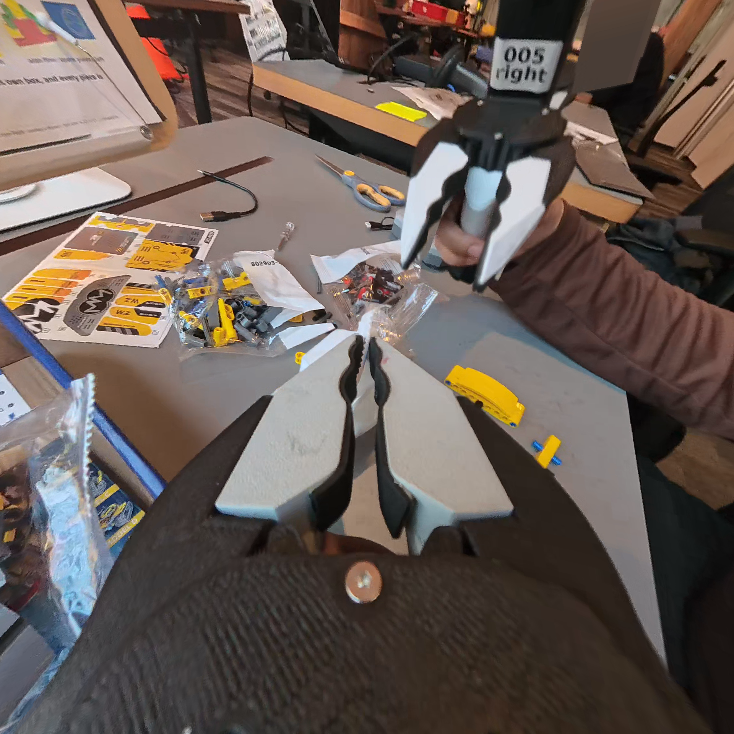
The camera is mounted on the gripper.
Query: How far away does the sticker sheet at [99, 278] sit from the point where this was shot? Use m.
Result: ~0.282 m
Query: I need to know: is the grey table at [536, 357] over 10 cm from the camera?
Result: Yes
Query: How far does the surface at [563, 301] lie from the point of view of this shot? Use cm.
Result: ~31.1 cm
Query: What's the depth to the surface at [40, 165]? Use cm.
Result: ~25.5 cm
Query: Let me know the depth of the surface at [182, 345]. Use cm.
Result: ~25.3 cm
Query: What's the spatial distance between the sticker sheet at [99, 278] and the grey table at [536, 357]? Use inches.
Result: ~17.2 in
